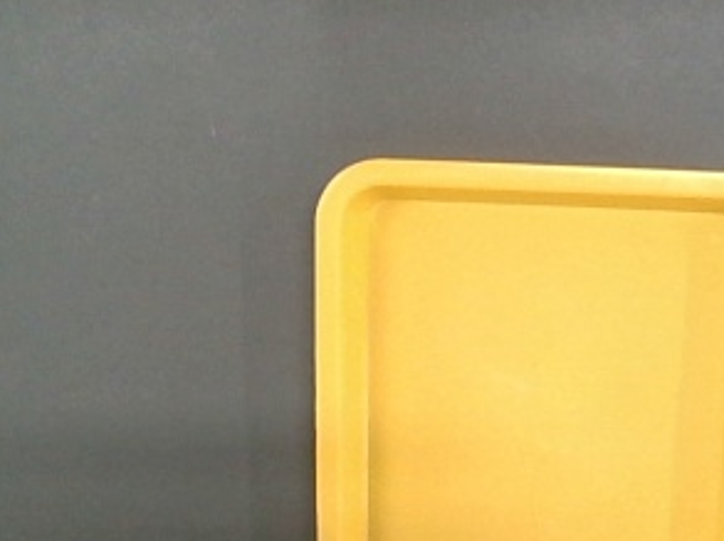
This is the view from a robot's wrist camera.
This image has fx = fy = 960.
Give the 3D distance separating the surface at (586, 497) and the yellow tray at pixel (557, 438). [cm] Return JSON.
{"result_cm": 4.2}
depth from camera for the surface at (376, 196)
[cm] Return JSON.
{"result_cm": 54.9}
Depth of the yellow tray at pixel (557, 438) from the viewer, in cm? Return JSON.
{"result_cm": 56.0}
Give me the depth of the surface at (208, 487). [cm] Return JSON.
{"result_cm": 60.5}
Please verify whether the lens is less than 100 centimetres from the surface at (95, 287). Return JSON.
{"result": true}
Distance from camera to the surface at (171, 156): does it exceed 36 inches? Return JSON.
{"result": false}
